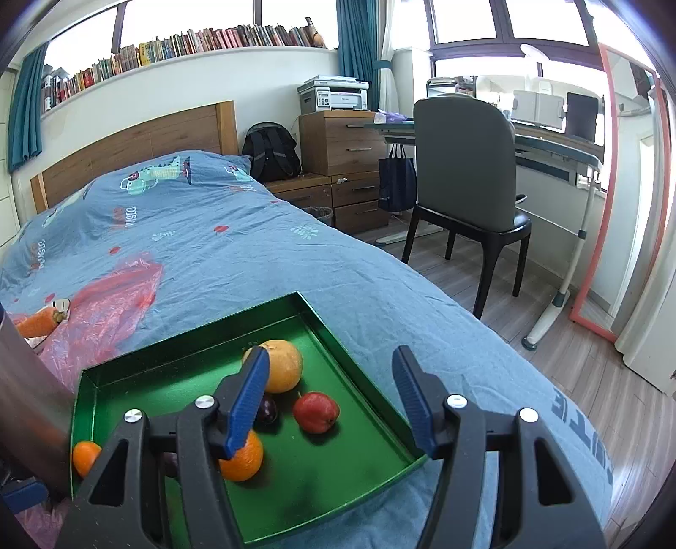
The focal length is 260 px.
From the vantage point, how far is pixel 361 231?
1.799 meters

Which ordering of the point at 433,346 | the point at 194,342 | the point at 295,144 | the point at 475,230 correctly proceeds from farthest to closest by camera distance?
the point at 295,144 → the point at 475,230 → the point at 194,342 → the point at 433,346

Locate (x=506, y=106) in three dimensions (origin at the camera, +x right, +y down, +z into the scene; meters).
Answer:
(0.931, -0.940, 0.893)

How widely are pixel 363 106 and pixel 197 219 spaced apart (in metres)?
1.437

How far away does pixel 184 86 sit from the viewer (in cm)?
110.4

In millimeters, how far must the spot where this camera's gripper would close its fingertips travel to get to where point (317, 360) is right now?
127

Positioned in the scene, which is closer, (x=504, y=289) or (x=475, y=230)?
(x=475, y=230)

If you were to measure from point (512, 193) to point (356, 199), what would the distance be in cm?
112.2

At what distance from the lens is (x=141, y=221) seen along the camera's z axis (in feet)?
2.612

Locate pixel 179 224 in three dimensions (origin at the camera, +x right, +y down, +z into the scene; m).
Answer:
(-0.469, -0.184, 0.693)

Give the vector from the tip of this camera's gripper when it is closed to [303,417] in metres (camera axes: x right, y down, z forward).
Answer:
(-0.021, 0.064, 0.048)

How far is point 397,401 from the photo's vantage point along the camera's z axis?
196 millimetres

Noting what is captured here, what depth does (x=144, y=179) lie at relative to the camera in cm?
91.5

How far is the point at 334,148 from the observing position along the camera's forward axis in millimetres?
1434

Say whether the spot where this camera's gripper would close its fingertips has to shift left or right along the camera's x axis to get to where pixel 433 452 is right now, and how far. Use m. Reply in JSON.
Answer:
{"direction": "right", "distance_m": 0.029}

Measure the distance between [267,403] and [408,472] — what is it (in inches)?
4.73

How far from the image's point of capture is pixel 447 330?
0.860 ft

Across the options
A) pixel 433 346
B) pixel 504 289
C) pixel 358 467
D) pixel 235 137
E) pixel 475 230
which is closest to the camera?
pixel 358 467

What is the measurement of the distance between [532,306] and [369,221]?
1.208m

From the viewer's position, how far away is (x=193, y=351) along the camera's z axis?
258 millimetres

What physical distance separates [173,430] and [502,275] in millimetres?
1576

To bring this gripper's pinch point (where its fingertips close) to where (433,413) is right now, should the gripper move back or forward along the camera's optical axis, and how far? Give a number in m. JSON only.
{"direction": "back", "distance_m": 0.059}

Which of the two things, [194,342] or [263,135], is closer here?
[194,342]

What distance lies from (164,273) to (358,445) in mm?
445

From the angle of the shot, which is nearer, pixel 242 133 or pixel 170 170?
pixel 170 170

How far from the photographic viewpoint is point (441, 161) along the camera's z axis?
0.788m

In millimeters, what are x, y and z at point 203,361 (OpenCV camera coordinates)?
(-139, 85, 251)
